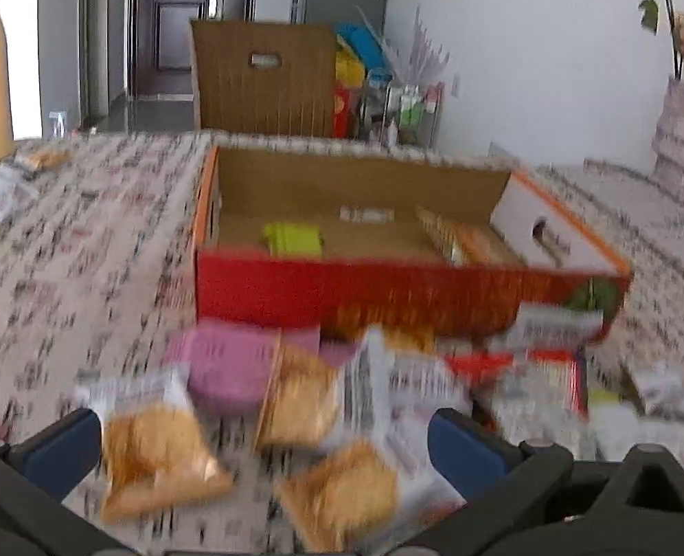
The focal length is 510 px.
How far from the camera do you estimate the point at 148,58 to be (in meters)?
4.168

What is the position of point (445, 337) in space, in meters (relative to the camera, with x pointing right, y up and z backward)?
(0.072, -0.041, -0.350)

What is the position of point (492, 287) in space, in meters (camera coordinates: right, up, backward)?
(0.100, -0.006, -0.331)

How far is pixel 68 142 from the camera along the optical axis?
67.4 centimetres

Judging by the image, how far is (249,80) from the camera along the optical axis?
1.205 metres

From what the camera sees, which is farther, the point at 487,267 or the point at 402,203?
the point at 402,203

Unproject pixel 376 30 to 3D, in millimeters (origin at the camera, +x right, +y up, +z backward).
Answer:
(257, 1536, -2952)

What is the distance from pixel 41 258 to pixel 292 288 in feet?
0.772

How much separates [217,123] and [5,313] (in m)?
0.987

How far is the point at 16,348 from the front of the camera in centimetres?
28.2

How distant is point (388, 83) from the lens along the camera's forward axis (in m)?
2.110

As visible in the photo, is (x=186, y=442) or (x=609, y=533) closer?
(x=609, y=533)

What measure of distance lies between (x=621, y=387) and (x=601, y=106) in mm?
1072

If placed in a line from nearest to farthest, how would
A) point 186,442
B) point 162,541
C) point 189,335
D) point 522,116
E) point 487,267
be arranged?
point 162,541, point 186,442, point 189,335, point 487,267, point 522,116

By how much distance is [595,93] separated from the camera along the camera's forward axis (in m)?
1.171

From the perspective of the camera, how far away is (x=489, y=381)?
27.4 centimetres

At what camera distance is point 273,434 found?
24.0 cm

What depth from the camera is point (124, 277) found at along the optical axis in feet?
1.230

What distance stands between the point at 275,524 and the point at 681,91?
0.905 m

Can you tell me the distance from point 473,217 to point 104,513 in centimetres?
47.7

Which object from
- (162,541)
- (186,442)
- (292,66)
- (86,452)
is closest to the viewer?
(86,452)

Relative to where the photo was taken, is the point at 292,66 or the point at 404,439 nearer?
the point at 404,439

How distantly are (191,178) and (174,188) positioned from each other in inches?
1.64
